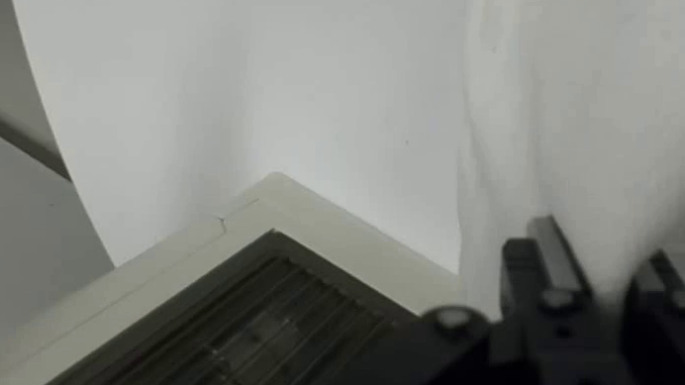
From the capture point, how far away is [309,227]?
0.445 m

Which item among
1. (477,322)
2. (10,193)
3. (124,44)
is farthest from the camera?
(10,193)

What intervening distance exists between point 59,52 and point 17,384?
0.307 metres

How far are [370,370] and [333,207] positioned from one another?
354 mm

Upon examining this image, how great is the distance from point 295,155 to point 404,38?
117mm

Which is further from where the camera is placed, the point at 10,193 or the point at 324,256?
the point at 10,193

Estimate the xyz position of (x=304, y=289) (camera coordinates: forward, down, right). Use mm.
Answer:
(405, 53, -20)

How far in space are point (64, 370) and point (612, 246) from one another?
26.9 cm

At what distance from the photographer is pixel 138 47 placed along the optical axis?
0.515 meters

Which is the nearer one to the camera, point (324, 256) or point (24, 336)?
point (24, 336)

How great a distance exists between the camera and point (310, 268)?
41.7 centimetres

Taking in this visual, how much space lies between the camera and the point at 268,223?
442mm

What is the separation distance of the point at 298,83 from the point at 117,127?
17.6 centimetres

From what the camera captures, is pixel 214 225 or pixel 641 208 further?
pixel 214 225

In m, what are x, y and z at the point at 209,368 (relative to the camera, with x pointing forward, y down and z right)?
(0.349, 0.082, -0.060)

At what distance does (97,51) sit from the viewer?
540 millimetres

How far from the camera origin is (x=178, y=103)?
0.513 meters

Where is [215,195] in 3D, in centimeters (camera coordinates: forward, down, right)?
(52.7, 0.2, -8.7)

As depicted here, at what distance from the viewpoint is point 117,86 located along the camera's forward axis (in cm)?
54.1

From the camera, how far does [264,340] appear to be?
37.0 cm

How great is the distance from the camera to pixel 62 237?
884 millimetres

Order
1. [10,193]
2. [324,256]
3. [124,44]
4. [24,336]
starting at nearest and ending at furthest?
[24,336], [324,256], [124,44], [10,193]

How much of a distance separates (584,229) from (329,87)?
0.973 feet
